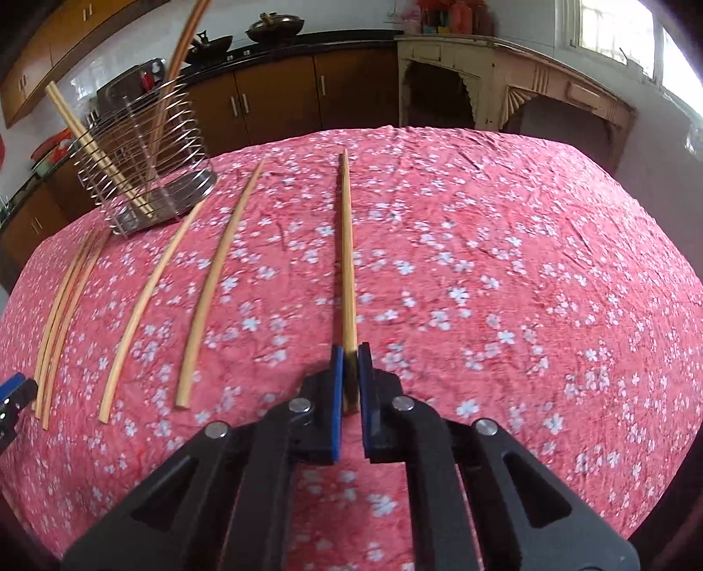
How much distance separates the camera from the cream cabinet at (x=519, y=84), in centimeters? about 43.0 cm
How much distance separates the camera from point (x=161, y=343), in centimeters? about 13.7 cm
How much distance separates the camera from point (x=284, y=319), in centimeters? about 14.5 cm
How much distance separates the camera from point (x=512, y=249), in centimeters? about 17.0 cm
How much distance separates the camera from point (x=539, y=167), in centimeters? about 26.6 cm
How much distance separates the camera from point (x=411, y=229), in centimeters? about 18.6 cm
